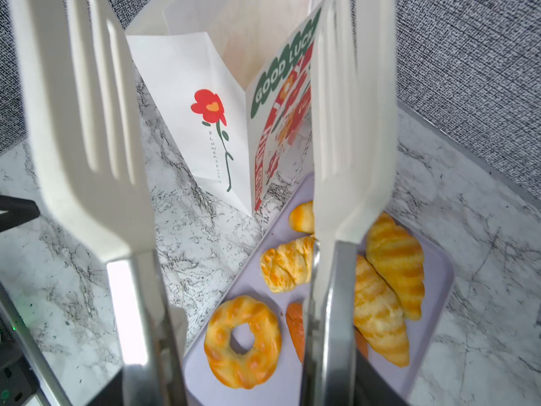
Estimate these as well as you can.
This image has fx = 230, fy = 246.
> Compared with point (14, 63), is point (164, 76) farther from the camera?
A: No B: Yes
A
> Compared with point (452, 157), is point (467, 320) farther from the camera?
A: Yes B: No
B
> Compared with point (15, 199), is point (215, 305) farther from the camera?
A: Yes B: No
A
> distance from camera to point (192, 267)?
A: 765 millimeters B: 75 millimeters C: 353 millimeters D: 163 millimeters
C
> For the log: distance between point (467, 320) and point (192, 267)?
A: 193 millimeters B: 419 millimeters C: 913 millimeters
B
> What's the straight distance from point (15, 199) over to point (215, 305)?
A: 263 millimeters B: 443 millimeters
A
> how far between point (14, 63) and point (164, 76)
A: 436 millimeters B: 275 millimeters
A
